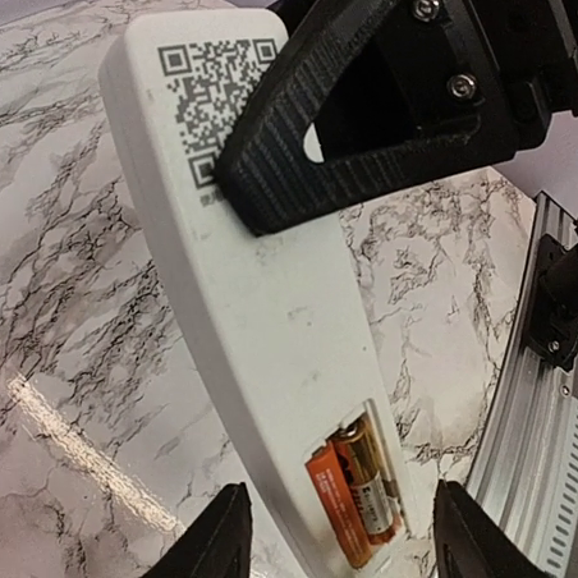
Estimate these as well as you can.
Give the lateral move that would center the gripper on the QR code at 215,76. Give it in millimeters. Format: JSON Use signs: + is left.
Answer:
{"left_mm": 22}
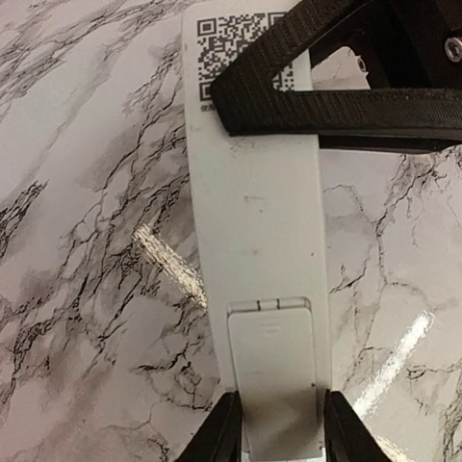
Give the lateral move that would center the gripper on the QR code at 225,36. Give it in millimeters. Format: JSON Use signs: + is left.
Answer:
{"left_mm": 16}
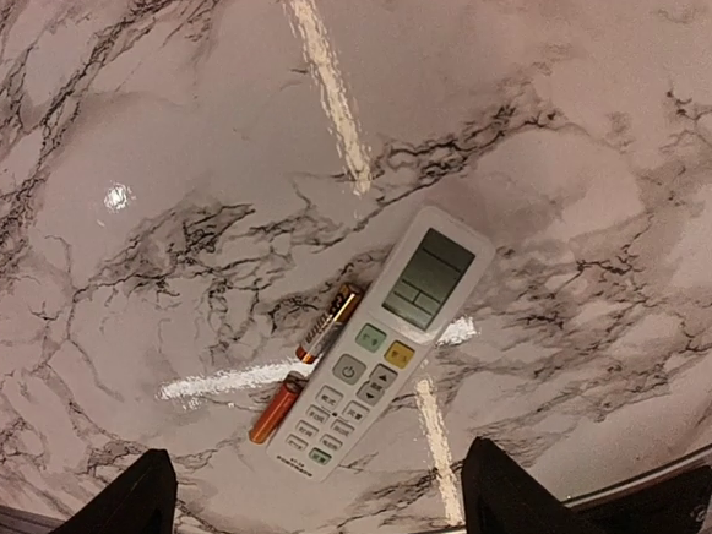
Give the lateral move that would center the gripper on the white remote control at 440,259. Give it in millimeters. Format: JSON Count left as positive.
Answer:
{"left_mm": -48}
